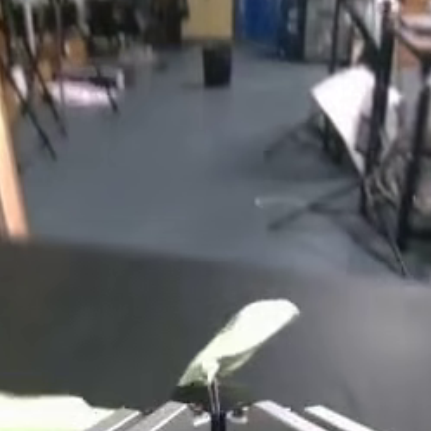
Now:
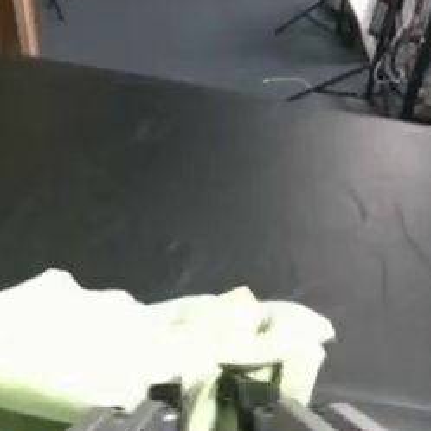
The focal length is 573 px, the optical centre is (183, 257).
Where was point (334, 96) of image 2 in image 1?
[328, 214]
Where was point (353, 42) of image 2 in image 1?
[342, 158]
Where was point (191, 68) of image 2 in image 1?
[183, 196]
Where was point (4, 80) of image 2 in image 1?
out of view
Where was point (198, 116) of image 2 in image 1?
[151, 297]
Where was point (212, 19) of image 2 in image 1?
[201, 148]
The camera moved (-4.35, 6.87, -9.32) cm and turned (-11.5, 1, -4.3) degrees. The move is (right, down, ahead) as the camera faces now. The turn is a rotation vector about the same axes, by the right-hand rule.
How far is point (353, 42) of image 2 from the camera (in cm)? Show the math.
Same point in image 1: (342, 158)
Lens distortion: small
With the camera's turn undone = (342, 158) rotated by (11.5, -1, 4.3) degrees = (351, 47)
Shift in y = 47 − 42 = 5 px, too small to triangulate
Depth by eye ≈ 313.4 cm
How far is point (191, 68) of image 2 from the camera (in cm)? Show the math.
Same point in image 1: (183, 196)
Lens distortion: small
With the camera's turn undone = (183, 196) rotated by (11.5, -1, 4.3) degrees = (182, 75)
Shift in x = 182 − 191 = -9 px, too small to triangulate
Depth by eye ≈ 274.0 cm
